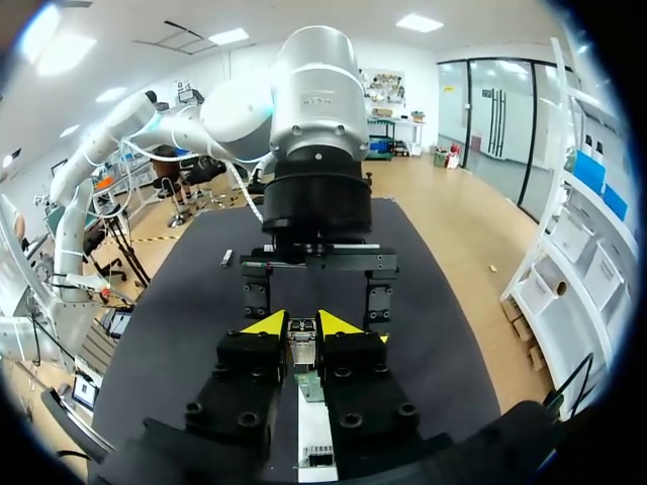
Query: Work out how far the point at (175, 89) is from the camera's viewpoint. Answer in m. Round it. Just the number.
Result: 2.8
Query: Report the depth difference of the point at (188, 204) with respect to the point at (442, 241). Answer in m. Round it. Just the number.
Result: 1.1
Query: What distance is the point at (476, 235) from the camera at? Answer in m. Round it. Just the number.
Result: 1.5
Query: From where this photo was taken, how far away is the point at (474, 151)? Answer in m. Round it. Just the number.
Result: 2.8
Query: From this vantage point, how far off is the point at (469, 230)? Answer in m. Round it. Just the number.
Result: 1.6
